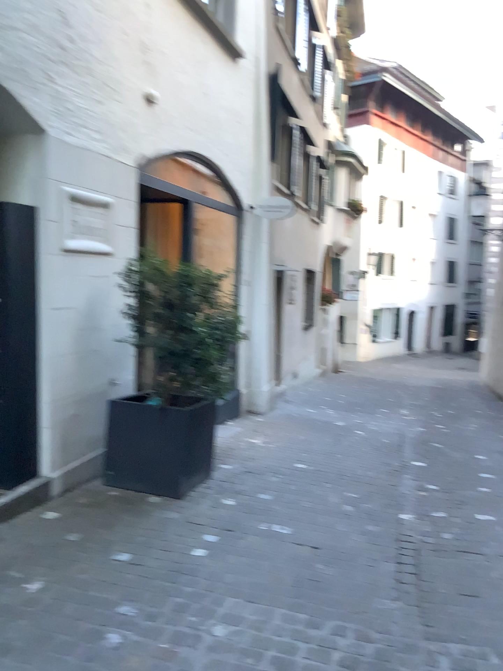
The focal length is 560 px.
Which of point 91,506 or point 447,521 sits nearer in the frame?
point 91,506

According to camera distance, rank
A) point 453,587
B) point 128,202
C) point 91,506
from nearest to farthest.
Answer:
1. point 453,587
2. point 91,506
3. point 128,202

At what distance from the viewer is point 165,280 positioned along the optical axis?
388 centimetres

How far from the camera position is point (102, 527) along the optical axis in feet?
10.4

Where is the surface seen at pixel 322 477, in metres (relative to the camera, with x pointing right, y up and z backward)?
(0.59, -1.21, -4.55)

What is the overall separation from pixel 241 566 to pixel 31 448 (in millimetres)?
1545

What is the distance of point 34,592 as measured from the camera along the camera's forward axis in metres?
2.42

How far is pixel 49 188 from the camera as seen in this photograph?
3424mm

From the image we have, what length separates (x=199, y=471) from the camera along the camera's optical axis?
3.98 meters

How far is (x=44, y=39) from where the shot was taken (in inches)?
130

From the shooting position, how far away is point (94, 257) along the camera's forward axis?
12.7ft

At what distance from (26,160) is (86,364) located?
1.41 metres

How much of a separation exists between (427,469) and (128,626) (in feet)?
11.3

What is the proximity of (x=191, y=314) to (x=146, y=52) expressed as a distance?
1.94m

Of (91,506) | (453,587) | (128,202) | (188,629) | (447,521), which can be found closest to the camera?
(188,629)

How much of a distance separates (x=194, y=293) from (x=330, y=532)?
1.81 m

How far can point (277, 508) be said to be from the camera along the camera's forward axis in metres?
3.73

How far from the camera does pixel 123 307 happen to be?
402 centimetres

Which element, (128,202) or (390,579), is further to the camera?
(128,202)

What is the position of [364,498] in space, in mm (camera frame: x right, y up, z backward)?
(832, -1243, -4090)

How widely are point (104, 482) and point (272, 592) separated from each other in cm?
169

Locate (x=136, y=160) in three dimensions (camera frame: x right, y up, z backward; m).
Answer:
(-0.86, 1.26, -4.20)

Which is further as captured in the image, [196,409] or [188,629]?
[196,409]
